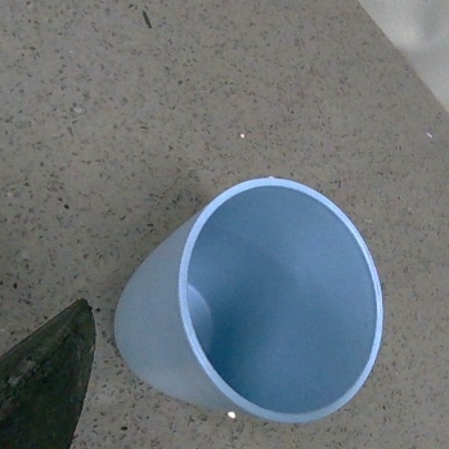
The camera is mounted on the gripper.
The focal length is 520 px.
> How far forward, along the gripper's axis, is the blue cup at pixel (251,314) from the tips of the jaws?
108 mm.
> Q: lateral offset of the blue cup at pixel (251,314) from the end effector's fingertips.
Left 12 mm.
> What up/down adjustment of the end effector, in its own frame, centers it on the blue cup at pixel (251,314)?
Down 82 mm.
